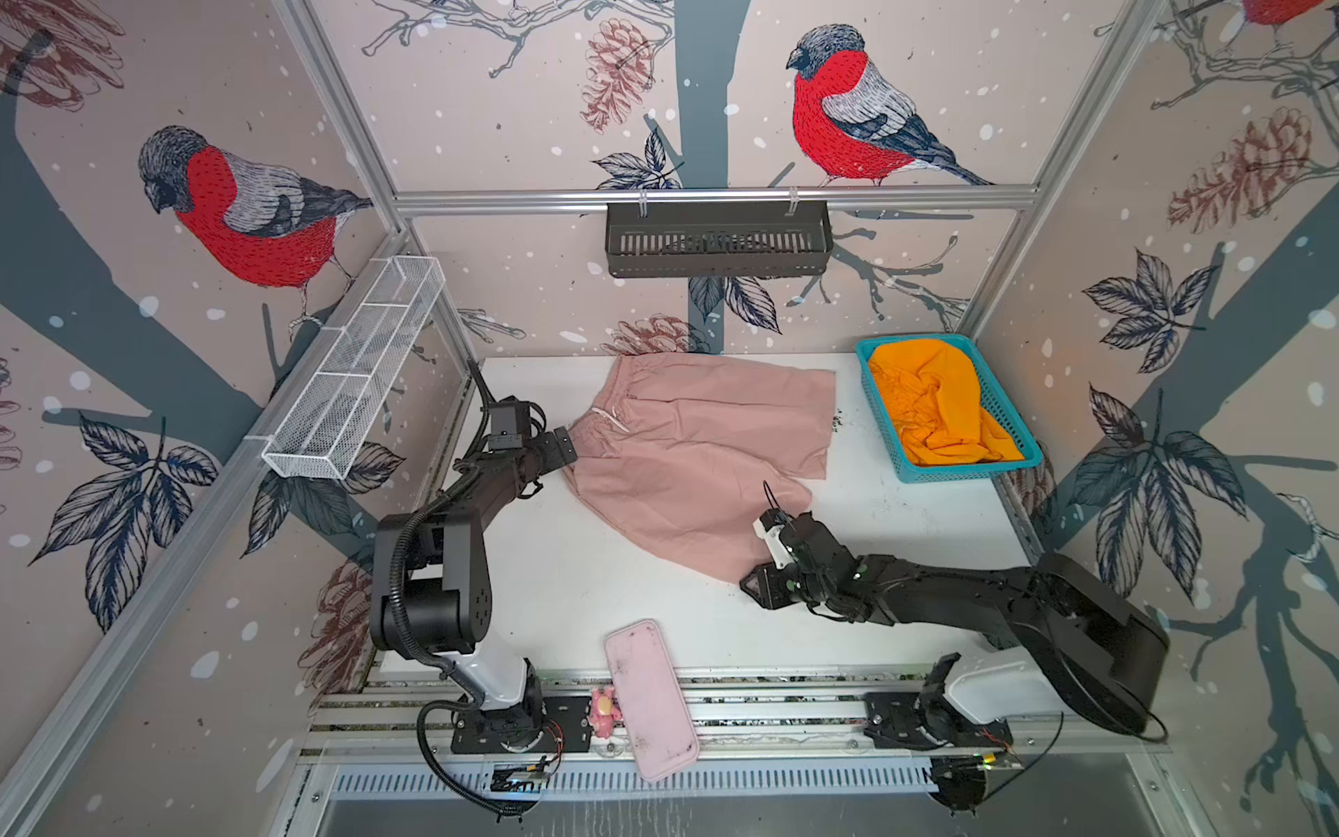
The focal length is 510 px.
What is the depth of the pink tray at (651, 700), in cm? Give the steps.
Endpoints: (619, 709), (683, 691)
True span: about 9.6 cm
Span in pixels = sqrt((683 - 619)^2 + (709 - 691)^2) = 66 px
Depth = focal length * true span / span in pixels = 510 * 9.6 / 66 = 74.2 cm
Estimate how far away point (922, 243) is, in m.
1.04
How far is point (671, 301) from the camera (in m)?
1.15
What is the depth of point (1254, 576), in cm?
59.5
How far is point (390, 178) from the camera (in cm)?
91.1
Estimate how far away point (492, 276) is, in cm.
109.0
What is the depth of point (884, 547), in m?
0.96
